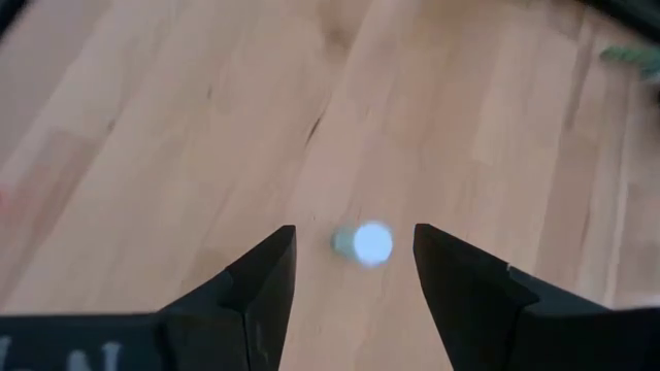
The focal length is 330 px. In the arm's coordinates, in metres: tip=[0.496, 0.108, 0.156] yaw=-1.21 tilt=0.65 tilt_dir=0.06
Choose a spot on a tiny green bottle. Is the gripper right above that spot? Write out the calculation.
Tiny green bottle: at (363, 244)
Going straight down, the gripper lands at: (299, 259)
Gap right in the picture ≈ 0.033 m
Gap up in the picture ≈ 0.008 m
Picture right, in the arm's axes = (cos(yaw), sin(yaw)) = (cos(-1.21), sin(-1.21)) = (0.353, -0.936)
Picture up, in the arm's axes = (-sin(yaw), cos(yaw)) = (0.936, 0.353)
Move = gap right × picture right + gap up × picture up = 0.033 × (0.353, -0.936) + 0.008 × (0.936, 0.353) = (0.019, -0.028) m
Goal = tip + move = (0.496, 0.108) + (0.019, -0.028) = (0.515, 0.080) m
Distance to move = √(0.019² + (-0.028)²) = 0.034 m
Lined up (within 0.02 m)? 0.034 ≥ 0.02, so no
